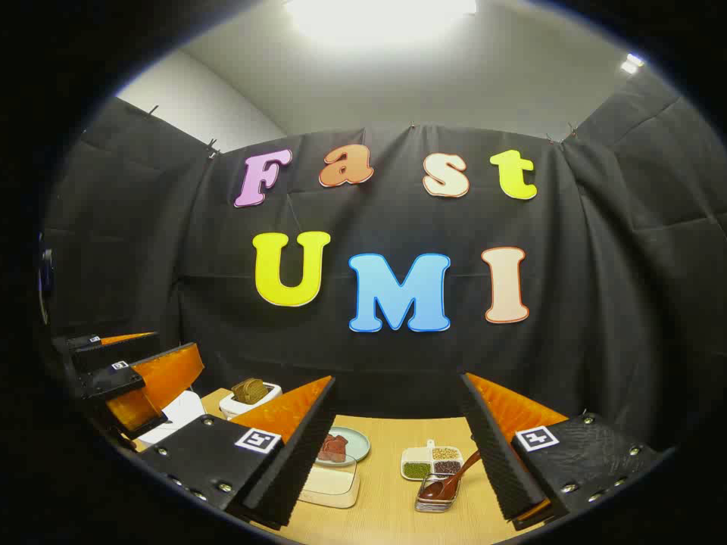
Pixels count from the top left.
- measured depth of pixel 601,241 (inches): 23.2
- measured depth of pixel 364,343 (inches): 31.2
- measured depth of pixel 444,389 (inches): 28.4
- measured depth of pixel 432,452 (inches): 17.6
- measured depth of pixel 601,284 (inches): 21.8
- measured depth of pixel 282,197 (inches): 36.8
